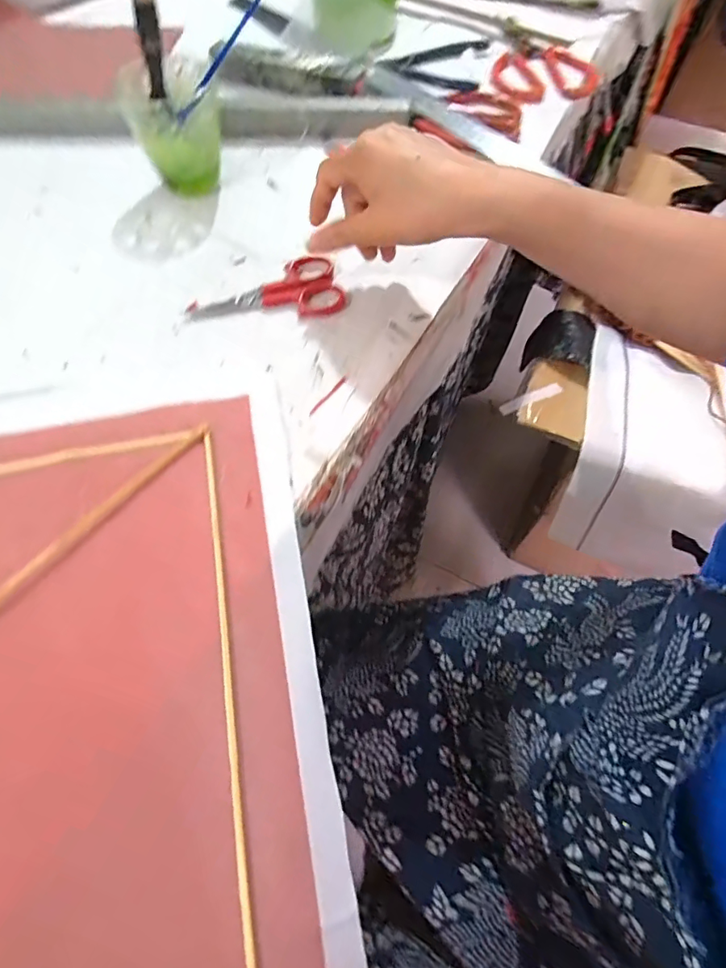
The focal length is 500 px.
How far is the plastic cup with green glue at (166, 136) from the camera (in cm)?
44.8
